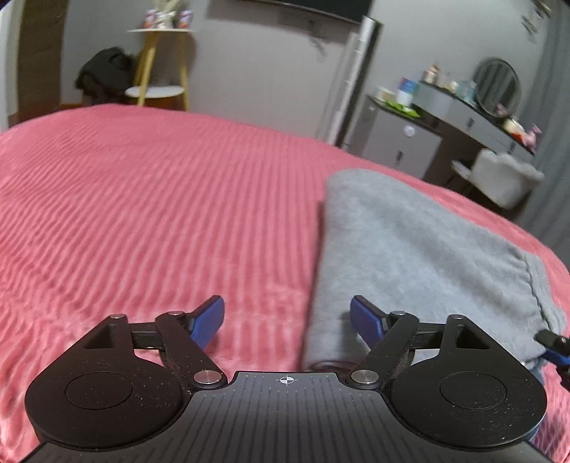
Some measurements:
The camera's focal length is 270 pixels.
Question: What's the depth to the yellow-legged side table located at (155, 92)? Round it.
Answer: 133 cm.

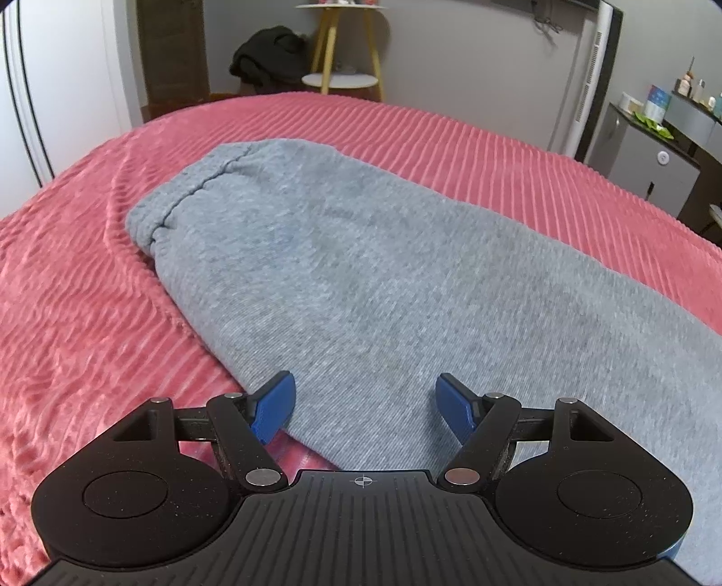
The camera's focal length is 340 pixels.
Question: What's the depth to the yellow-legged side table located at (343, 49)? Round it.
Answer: 149 cm.

